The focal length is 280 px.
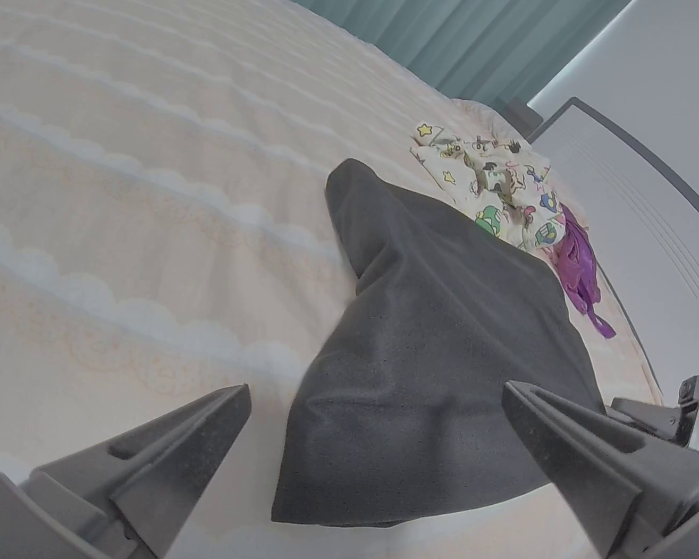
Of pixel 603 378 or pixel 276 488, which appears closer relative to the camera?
pixel 276 488

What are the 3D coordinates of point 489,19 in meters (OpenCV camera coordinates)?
(0.703, -1.337, 0.941)

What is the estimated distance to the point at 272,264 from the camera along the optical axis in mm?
147

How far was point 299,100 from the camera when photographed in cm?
27.1

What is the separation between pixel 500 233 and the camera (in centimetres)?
33.1

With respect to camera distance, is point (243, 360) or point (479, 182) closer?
point (243, 360)

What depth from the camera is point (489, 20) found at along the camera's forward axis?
0.95m

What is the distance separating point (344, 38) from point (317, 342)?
3.159ft

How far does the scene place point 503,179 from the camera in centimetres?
34.9

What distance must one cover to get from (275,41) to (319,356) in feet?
1.62

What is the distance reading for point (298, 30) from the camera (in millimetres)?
474

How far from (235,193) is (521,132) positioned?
5.364 ft

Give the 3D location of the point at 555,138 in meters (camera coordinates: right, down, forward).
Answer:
(0.985, -0.664, 1.001)

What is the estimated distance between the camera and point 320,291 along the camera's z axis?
155mm

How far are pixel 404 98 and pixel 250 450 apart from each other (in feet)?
2.21

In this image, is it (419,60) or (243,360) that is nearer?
(243,360)

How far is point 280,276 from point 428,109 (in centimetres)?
66.1

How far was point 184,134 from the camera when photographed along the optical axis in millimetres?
160

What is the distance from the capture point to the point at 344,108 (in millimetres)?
321

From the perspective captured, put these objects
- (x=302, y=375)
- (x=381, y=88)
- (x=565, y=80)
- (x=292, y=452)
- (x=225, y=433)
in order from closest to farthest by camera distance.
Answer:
(x=225, y=433) → (x=292, y=452) → (x=302, y=375) → (x=381, y=88) → (x=565, y=80)

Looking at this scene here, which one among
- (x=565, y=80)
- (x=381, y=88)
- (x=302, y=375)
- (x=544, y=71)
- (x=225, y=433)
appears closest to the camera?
(x=225, y=433)

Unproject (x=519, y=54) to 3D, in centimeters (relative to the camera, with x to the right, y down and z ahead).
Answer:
(93.5, -125.6, 106.6)

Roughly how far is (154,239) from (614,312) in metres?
1.02
